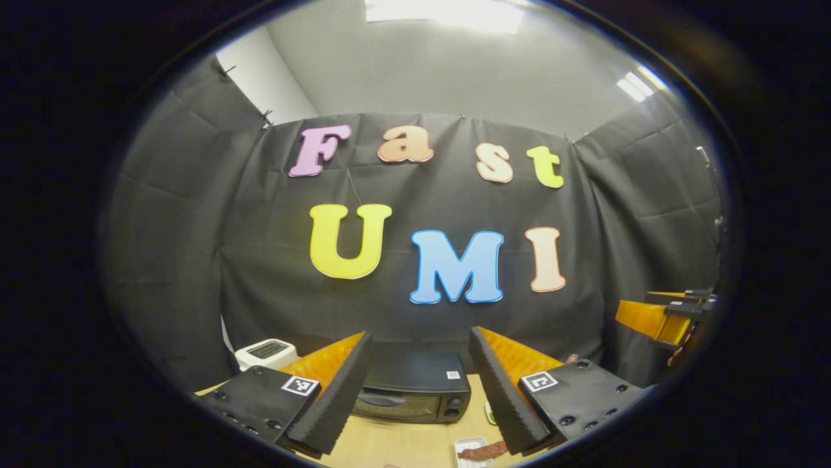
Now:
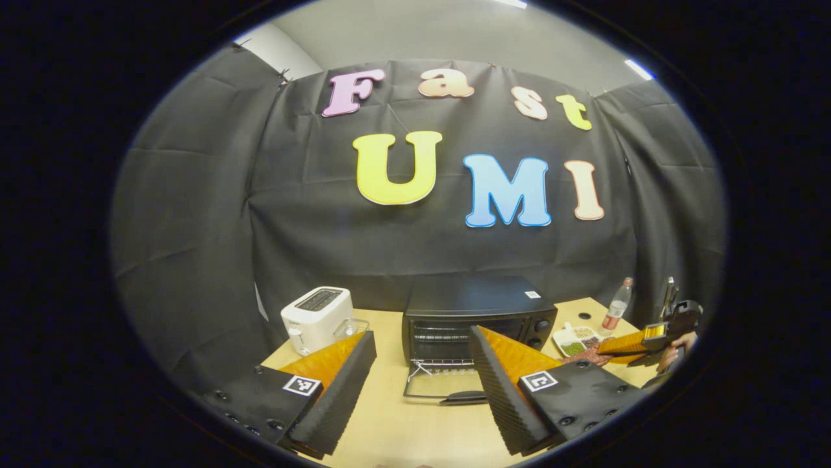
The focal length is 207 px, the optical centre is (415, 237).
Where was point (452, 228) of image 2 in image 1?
[397, 302]
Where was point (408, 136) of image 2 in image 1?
[359, 209]
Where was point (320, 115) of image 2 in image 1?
[287, 174]
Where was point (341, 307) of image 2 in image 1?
[284, 363]
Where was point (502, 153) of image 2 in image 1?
[454, 226]
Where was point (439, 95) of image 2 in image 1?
[397, 161]
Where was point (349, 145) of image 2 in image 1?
[307, 213]
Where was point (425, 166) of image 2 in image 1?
[372, 242]
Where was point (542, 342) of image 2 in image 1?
[459, 419]
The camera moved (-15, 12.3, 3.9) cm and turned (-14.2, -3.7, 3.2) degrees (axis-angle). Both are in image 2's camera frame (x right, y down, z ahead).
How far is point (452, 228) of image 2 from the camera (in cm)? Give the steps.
In image 1: (397, 302)
Lens distortion: too large to triangulate
Estimated depth ~ 73.0 cm
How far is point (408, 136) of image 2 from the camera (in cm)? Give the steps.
In image 1: (359, 209)
Lens distortion: too large to triangulate
Estimated depth ~ 70.7 cm
